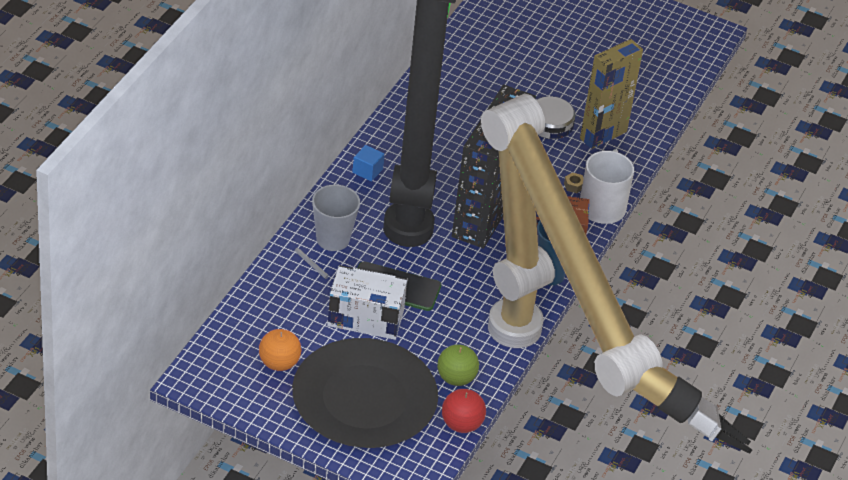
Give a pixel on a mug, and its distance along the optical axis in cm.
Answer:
(607, 185), 423.5 cm

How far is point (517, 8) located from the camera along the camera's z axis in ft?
15.420

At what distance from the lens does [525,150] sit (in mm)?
3799

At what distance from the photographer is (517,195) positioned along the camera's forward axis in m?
3.894

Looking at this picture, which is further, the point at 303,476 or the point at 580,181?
the point at 303,476

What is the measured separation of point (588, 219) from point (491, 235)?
0.176m

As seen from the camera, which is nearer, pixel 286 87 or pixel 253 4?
pixel 253 4

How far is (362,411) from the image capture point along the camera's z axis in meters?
3.937

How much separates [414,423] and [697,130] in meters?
1.930

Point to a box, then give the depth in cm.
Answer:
[611,93], 435.8 cm

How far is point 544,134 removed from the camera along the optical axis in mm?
4433

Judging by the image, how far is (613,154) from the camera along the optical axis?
168.95 inches

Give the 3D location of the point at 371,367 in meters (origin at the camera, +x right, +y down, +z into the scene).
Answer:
(-0.086, 0.209, 4.006)

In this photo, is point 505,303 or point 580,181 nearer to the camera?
point 505,303

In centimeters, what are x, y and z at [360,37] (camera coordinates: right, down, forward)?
(-12.4, -39.7, 479.4)

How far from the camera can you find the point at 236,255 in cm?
461.4

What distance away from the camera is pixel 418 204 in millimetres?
4154

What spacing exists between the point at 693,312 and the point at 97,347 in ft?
5.147

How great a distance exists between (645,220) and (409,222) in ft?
4.373
